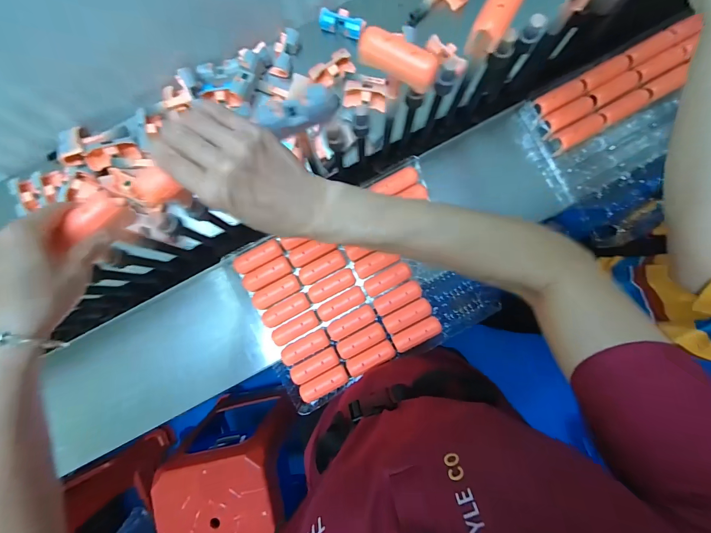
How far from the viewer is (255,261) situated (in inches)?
20.51

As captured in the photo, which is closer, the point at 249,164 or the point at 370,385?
the point at 249,164

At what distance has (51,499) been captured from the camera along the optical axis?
0.846 feet

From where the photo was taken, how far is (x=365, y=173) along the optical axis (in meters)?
0.540

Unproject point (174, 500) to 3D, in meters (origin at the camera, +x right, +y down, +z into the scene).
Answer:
(-0.416, 0.539, 0.752)

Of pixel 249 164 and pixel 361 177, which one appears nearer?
pixel 249 164

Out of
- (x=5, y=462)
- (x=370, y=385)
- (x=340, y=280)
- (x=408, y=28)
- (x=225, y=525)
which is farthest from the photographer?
(x=225, y=525)

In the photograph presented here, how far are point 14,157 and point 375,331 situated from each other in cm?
64.1

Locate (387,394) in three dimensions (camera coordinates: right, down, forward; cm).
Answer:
(4.0, 16.1, 41.4)

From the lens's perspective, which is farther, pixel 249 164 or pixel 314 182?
pixel 314 182

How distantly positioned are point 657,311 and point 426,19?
0.612 metres

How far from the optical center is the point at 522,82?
531 mm

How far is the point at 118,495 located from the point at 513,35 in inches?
66.25

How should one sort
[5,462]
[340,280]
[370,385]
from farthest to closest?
[340,280] → [370,385] → [5,462]

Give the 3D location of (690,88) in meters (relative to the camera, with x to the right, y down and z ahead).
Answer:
(0.282, -0.150, 0.287)

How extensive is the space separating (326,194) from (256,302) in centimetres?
30.1

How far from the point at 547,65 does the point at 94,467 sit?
65.19 inches

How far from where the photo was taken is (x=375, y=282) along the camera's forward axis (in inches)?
20.62

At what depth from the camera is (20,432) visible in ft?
0.801

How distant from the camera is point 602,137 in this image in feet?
1.807

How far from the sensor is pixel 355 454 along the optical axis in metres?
0.279

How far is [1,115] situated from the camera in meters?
0.473

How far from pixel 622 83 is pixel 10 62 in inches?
34.81
